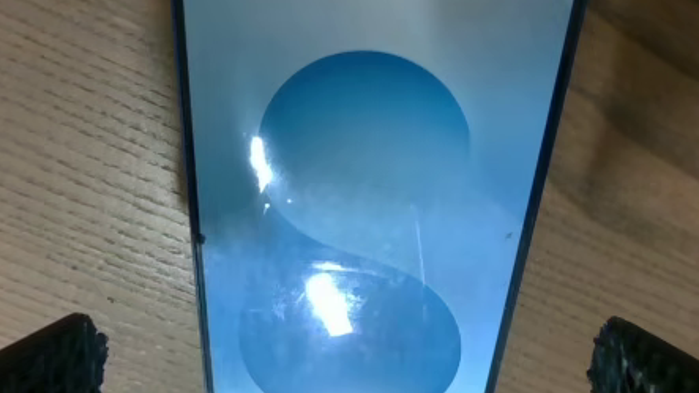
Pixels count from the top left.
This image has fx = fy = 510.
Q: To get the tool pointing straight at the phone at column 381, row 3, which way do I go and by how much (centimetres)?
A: right: 0.6 and up: 5.7
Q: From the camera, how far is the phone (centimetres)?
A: 9.3
